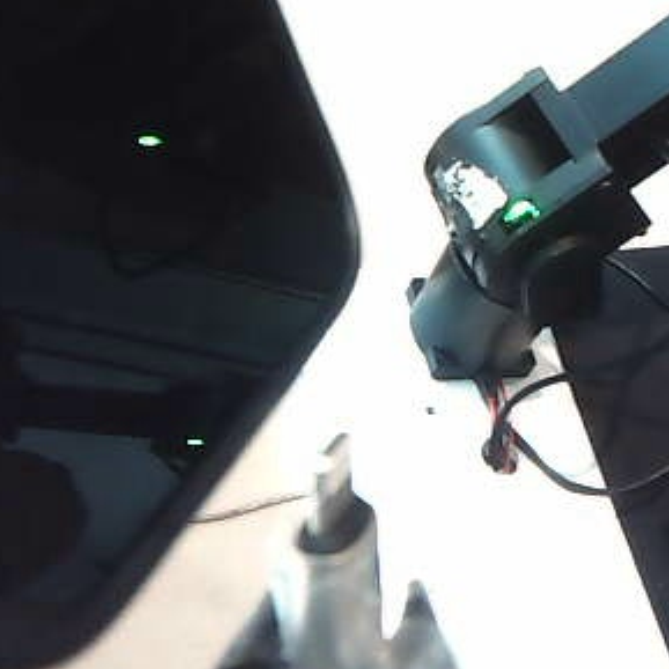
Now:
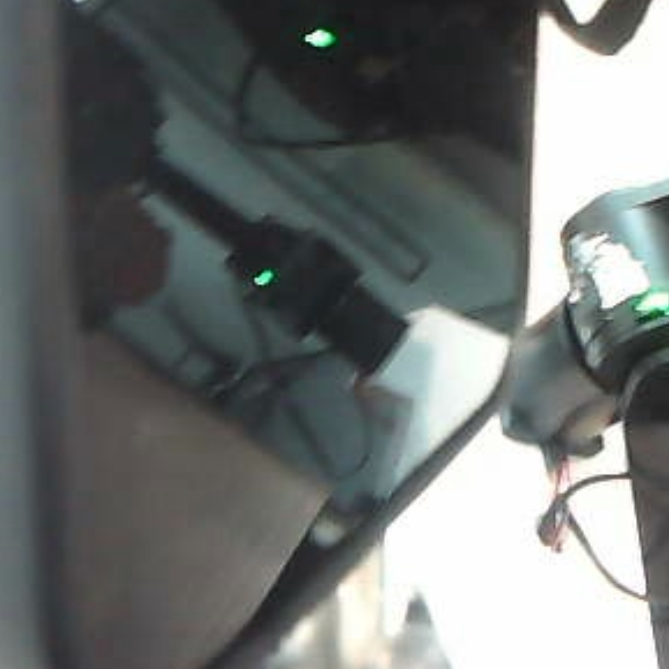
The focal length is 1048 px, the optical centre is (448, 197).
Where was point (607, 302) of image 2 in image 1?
[478, 222]
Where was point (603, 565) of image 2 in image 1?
[552, 470]
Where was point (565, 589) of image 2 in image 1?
[522, 505]
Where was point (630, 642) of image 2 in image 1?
[597, 537]
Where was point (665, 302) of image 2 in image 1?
[528, 206]
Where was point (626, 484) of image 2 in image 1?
[565, 392]
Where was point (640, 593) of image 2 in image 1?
[598, 488]
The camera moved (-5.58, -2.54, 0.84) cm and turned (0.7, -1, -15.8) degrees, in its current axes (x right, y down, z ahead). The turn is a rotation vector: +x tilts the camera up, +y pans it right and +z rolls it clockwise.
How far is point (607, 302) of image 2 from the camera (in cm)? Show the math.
Match in image 1: (478, 222)
Lens distortion: small
Corrected for the turn = (478, 222) rotated by (-0.7, 1, 15.8) degrees = (486, 244)
Disparity in x = 486 - 607 = -121 px
Pixels from centre = 486 - 448 = 38 px
Depth = (focal length · move right - pixels from centre · move ahead) / disparity = (1048 · (-5.58) - 38 · 0.84) / (-121) = (-5847.84 - 31.92) / (-121) = -5879.76 / (-121) = 48.6 cm
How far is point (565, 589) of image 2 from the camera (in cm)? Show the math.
Match in image 1: (522, 505)
Lens distortion: small
Corrected for the turn = (522, 505) rotated by (-0.7, 1, 15.8) degrees = (452, 530)
Disparity in x = 452 - 565 = -113 px
Pixels from centre = 452 - 448 = 4 px
Depth = (focal length · move right - pixels from centre · move ahead) / disparity = (1048 · (-5.58) - 4 · 0.84) / (-113) = (-5847.84 - 3.36) / (-113) = -5851.2 / (-113) = 51.8 cm
